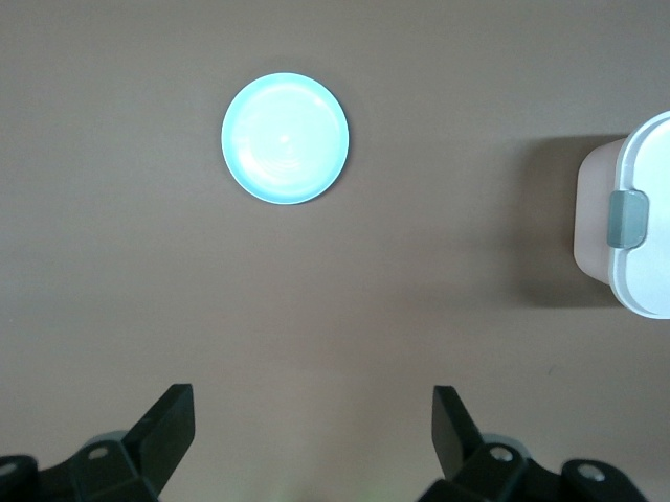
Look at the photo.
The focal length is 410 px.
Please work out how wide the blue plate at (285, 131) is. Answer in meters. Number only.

0.184

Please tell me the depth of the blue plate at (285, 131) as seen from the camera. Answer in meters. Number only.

0.595

